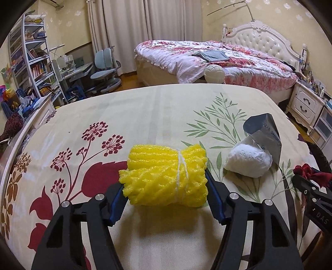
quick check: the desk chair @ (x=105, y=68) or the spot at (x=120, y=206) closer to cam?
spot at (x=120, y=206)
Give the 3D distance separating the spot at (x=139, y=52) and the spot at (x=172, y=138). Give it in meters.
1.566
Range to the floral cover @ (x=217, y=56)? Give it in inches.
21.8
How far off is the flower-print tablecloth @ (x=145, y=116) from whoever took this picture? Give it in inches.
9.0
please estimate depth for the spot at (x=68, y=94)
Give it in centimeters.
137.4
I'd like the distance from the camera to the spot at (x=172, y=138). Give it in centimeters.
18.3
